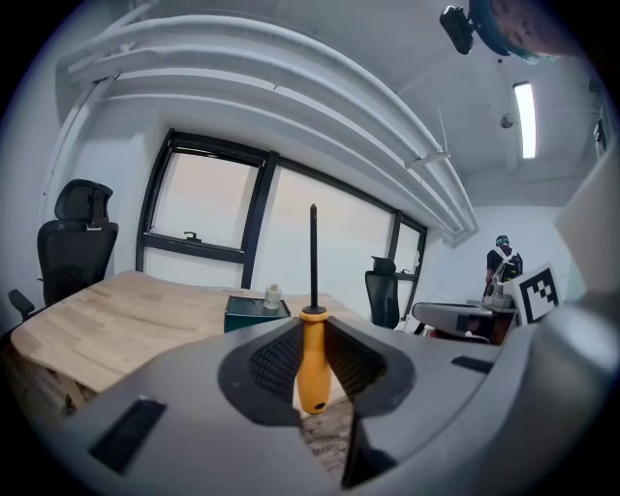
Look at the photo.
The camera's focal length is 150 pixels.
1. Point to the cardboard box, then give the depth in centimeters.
Cardboard box not visible.
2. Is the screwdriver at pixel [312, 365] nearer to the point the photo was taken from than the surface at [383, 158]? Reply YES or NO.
YES.
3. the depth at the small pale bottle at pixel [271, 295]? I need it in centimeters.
53.6 cm.
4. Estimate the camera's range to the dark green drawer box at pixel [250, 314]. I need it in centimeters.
45.9 cm.
